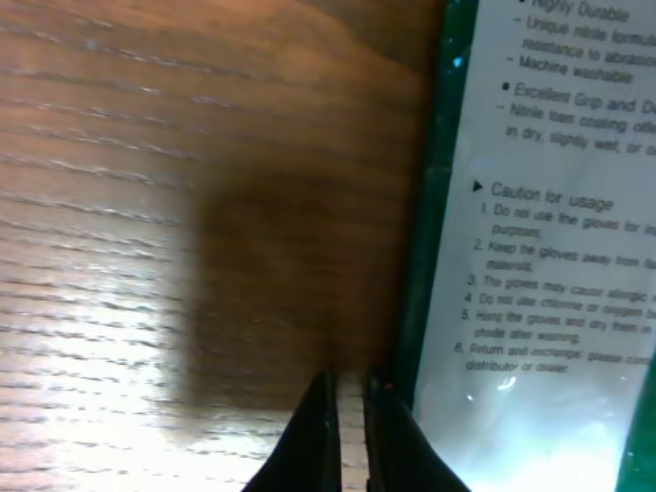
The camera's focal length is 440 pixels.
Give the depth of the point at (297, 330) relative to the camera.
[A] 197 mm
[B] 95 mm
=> [B] 95 mm
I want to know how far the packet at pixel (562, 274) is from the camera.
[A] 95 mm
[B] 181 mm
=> [A] 95 mm
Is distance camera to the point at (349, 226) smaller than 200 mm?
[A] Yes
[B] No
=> [A] Yes
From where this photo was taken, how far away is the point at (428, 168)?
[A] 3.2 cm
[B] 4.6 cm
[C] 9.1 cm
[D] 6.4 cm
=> [C] 9.1 cm
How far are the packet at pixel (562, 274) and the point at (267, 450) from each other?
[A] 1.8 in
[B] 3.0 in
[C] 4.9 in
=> [B] 3.0 in
